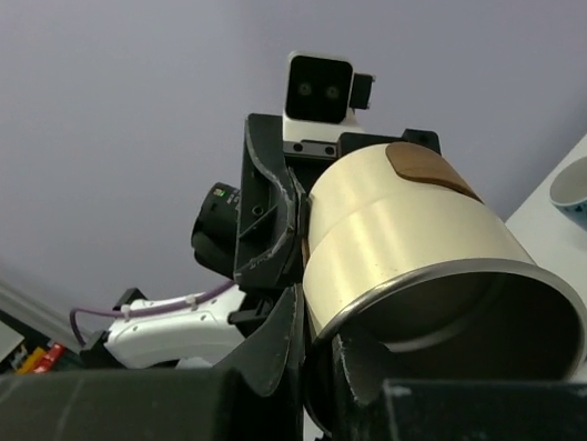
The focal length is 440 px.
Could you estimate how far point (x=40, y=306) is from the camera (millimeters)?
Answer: 736 mm
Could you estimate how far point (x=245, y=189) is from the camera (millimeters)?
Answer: 243 mm
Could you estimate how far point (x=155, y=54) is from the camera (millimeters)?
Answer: 662 mm
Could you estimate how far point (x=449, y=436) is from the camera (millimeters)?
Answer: 30 mm
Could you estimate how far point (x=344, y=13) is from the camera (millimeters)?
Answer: 663 mm
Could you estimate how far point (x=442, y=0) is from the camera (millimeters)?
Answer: 665 mm
